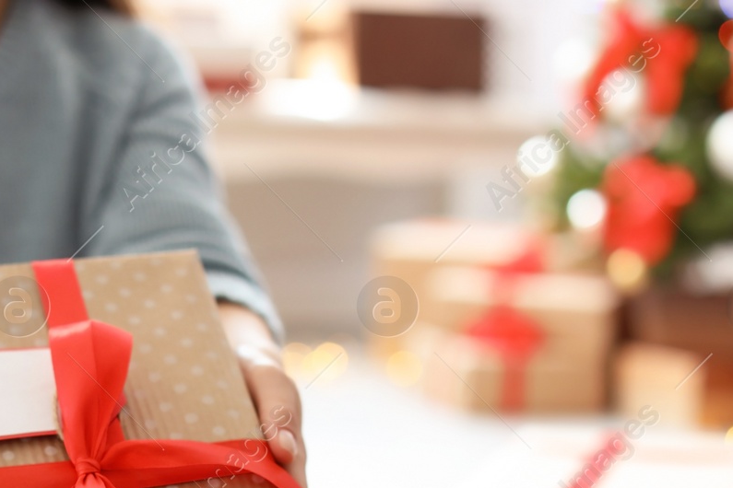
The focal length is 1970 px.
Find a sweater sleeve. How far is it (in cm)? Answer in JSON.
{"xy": [174, 181], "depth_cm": 126.0}
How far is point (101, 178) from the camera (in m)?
1.269
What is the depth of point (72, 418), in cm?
92.8
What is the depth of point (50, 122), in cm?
124.6
